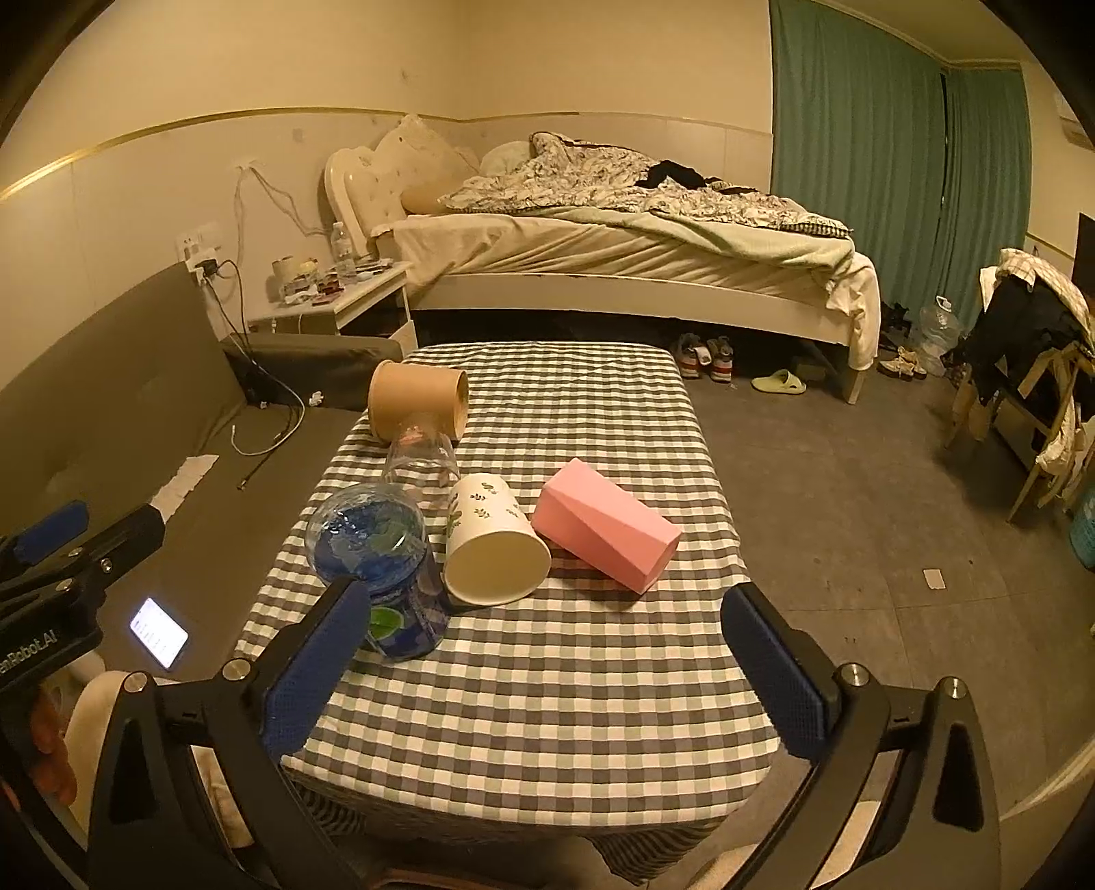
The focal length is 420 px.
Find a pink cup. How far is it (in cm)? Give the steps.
Pixel: (603, 524)
Opposite edges: (544, 485), (665, 566)
Apparent size = sqrt((665 - 544)^2 + (566 - 485)^2) = 146 px
Actual size ≈ 10.1 cm
Depth = focal length * actual size / apparent size = 420 * 10.1 / 146 = 29.1 cm
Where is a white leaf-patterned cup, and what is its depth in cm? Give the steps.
Pixel: (493, 541)
Opposite edges: (447, 536), (547, 545)
Apparent size = sqrt((547 - 447)^2 + (545 - 536)^2) = 100 px
Actual size ≈ 6.5 cm
Depth = focal length * actual size / apparent size = 420 * 6.5 / 100 = 27.3 cm
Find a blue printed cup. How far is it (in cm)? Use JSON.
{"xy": [384, 569], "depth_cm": 20.6}
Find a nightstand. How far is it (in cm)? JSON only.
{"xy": [336, 302], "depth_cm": 103.1}
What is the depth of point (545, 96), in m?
1.999
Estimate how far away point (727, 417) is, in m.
1.352
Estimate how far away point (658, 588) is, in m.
0.296
